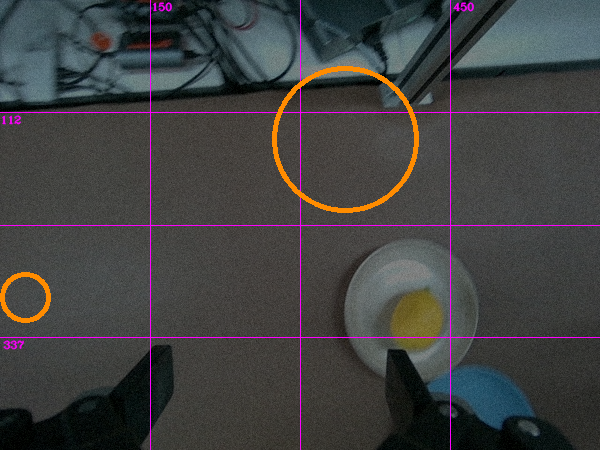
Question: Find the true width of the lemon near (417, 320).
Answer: 6.9 cm.

